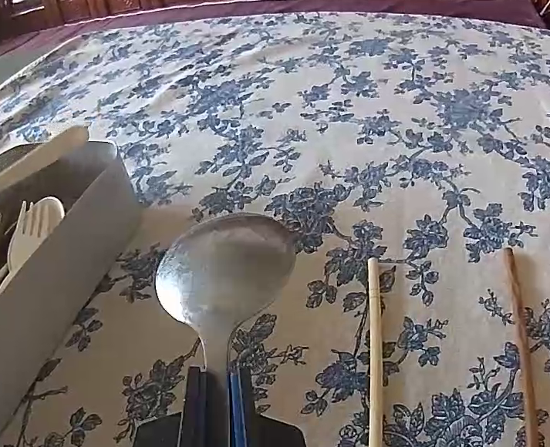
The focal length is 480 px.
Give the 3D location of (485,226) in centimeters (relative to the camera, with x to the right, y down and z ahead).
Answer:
(12.8, 0.0, 26.8)

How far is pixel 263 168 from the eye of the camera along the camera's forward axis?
13.44 inches

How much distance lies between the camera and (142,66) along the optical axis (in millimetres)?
564

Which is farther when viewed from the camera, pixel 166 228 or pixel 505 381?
pixel 166 228

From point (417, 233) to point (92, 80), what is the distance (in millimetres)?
473

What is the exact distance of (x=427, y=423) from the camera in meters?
0.181

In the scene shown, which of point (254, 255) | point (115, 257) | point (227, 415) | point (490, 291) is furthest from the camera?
point (115, 257)

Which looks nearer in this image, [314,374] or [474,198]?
[314,374]

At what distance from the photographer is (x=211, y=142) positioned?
0.382m

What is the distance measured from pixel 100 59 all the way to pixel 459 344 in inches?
24.08

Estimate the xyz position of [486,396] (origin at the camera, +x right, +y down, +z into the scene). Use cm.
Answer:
(9.5, 7.3, 18.5)

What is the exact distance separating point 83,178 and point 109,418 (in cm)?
18.5

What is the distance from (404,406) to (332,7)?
1060mm

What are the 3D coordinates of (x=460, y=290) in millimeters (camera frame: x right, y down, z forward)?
(97, 33, 234)

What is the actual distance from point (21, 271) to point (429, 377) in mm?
199

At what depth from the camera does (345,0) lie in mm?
1096

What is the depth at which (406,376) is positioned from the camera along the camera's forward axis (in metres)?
0.200

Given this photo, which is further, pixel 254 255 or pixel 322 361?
pixel 322 361

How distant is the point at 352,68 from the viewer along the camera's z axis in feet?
1.522

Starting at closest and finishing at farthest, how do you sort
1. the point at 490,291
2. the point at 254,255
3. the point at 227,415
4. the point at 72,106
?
the point at 227,415, the point at 254,255, the point at 490,291, the point at 72,106

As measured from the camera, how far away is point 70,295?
24.5 centimetres

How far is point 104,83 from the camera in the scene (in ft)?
1.785

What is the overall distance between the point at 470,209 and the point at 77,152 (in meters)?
0.263
